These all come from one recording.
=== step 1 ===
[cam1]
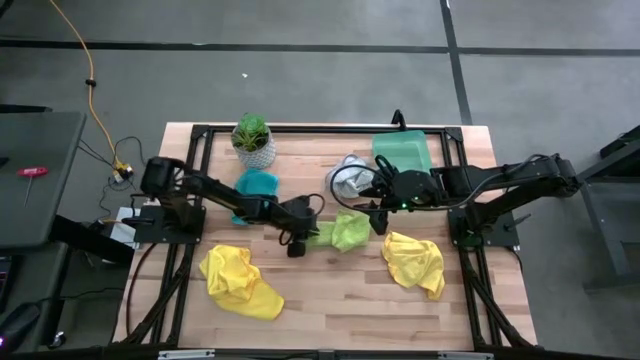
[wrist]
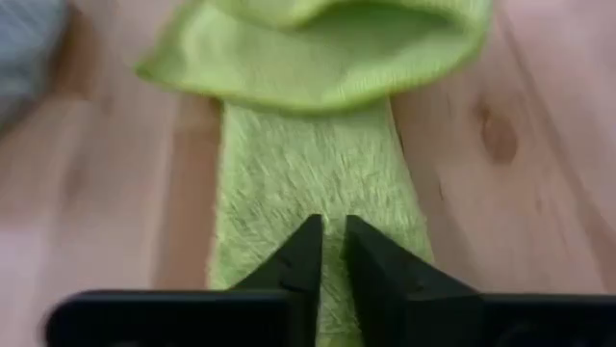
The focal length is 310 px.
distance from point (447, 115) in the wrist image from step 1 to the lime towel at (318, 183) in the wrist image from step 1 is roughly 8.3 centimeters
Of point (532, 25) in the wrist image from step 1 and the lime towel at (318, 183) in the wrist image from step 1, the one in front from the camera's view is the lime towel at (318, 183) in the wrist image from step 1.
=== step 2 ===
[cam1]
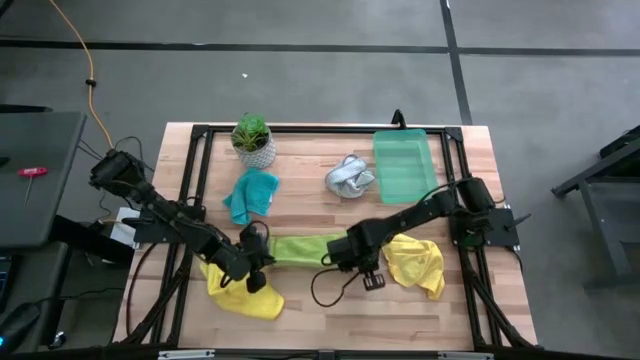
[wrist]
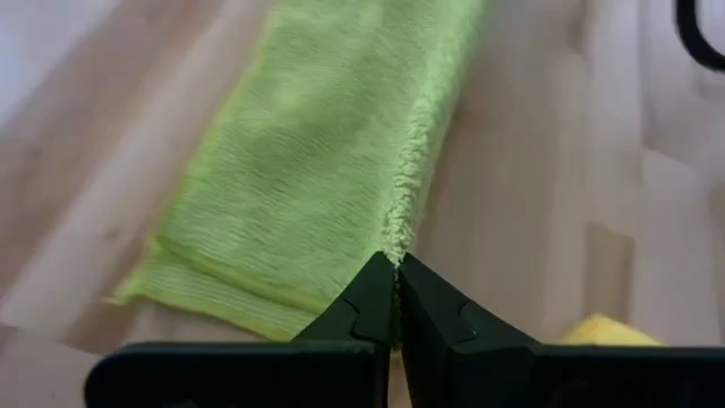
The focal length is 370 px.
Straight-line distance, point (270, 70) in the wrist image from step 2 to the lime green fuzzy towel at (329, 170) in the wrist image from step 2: 6.4 centimeters.
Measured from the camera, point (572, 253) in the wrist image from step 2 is 19.3 centimeters away.
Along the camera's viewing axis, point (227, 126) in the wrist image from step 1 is 13.3 centimeters out.
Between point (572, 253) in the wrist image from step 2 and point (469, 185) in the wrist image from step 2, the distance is 6.5 centimeters.
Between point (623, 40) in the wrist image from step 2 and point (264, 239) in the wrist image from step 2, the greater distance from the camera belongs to point (623, 40) in the wrist image from step 2.
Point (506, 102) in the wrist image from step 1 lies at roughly 16.1 centimeters from the camera.
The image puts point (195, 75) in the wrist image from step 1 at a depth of 14.3 centimeters.
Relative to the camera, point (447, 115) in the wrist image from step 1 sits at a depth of 15.6 centimeters.
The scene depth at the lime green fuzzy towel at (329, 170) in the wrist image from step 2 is 17.1 centimeters.
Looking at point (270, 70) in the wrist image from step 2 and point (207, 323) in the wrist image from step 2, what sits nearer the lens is point (207, 323) in the wrist image from step 2.
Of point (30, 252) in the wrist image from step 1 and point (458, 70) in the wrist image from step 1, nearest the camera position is point (30, 252) in the wrist image from step 1.
